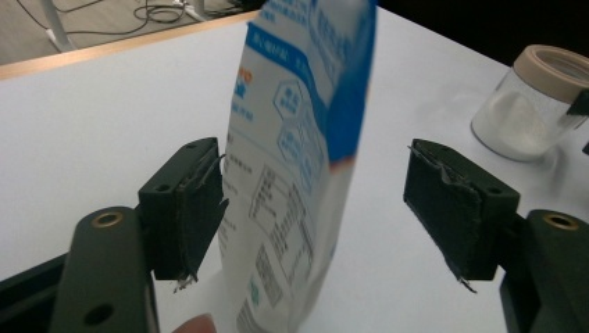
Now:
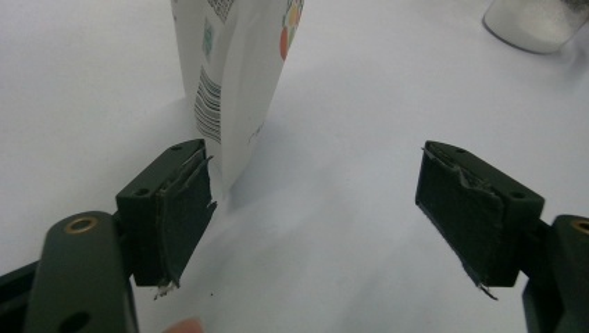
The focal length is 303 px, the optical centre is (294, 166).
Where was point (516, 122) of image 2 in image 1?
hidden
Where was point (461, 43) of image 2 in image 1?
hidden
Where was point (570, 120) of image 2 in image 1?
hidden
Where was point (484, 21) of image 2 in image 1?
[471, 126]
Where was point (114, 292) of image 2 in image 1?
on the gripper
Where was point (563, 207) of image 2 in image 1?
out of view
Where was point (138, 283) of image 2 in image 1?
on the gripper
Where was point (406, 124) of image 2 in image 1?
[413, 270]
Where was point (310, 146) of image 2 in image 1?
[333, 312]
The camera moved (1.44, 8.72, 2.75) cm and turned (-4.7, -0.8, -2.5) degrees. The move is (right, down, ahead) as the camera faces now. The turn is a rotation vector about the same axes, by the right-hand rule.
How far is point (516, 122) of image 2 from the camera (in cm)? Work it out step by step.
Match in image 1: hidden, so can't triangulate
Depth by eye ≈ 21.5 cm
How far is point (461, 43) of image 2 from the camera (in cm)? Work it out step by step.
Match in image 1: hidden, so can't triangulate
Depth by eye ≈ 27.6 cm
